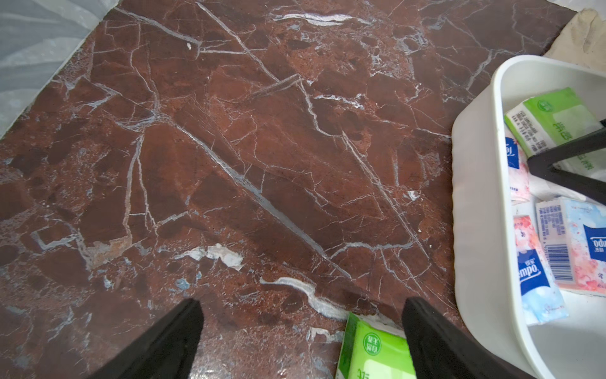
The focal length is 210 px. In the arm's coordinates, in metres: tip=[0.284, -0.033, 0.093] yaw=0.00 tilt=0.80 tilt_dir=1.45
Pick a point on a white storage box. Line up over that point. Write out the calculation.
White storage box: pixel (484, 291)
Where the gripper would land: (289, 287)
Offset right in the image ≈ 0.133 m
Offset up in the image ≈ 0.000 m
Image right, in the arm's axes = (cos(yaw), sin(yaw)) = (cos(0.00), sin(0.00)) = (1.000, 0.000)
Image up, in the arm's axes = (-sin(yaw), cos(yaw)) = (0.000, 1.000)
Move = offset right · image right + offset up · image up = 0.133 · (1.000, 0.000) + 0.000 · (0.000, 1.000) = (0.133, 0.000) m
Goal = tip + move = (0.284, -0.033) + (0.133, 0.000) = (0.417, -0.033) m
Length of the move = √(0.133² + 0.000²) = 0.133 m
Already lined up (within 0.02 m)? 0.133 ≥ 0.02, so no
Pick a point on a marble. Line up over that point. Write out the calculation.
Marble: pixel (226, 159)
Where the gripper would land: (289, 287)
Offset right in the image ≈ -0.062 m
Offset up in the image ≈ 0.105 m
Image right, in the arm's axes = (cos(yaw), sin(yaw)) = (cos(0.00), sin(0.00)) = (1.000, 0.000)
Image up, in the arm's axes = (-sin(yaw), cos(yaw)) = (0.000, 1.000)
Move = offset right · image right + offset up · image up = -0.062 · (1.000, 0.000) + 0.105 · (0.000, 1.000) = (-0.062, 0.105) m
Goal = tip + move = (0.284, -0.033) + (-0.062, 0.105) = (0.222, 0.072) m
Length of the move = √((-0.062)² + 0.105²) = 0.122 m
Already lined up (within 0.02 m)? 0.122 ≥ 0.02, so no
